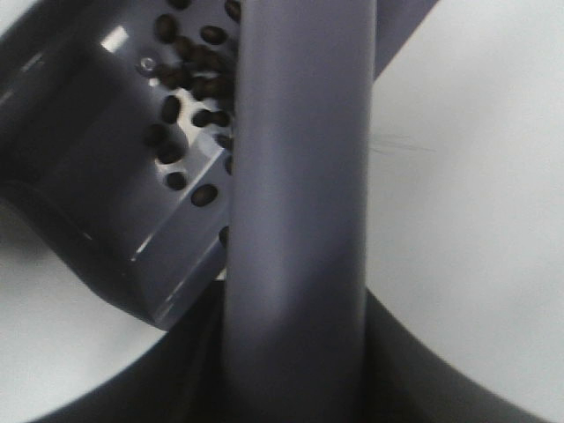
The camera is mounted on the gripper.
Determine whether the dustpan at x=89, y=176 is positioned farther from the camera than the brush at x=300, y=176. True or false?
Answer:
True
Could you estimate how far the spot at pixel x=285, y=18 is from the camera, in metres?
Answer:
Around 0.099 metres.
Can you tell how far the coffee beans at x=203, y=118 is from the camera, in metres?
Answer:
About 0.187 metres.
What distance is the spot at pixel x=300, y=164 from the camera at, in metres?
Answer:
It's 0.096 metres away.
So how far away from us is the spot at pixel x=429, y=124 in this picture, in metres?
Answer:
The depth is 0.193 metres.
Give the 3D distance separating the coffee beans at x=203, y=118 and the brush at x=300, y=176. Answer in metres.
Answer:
~0.103 metres
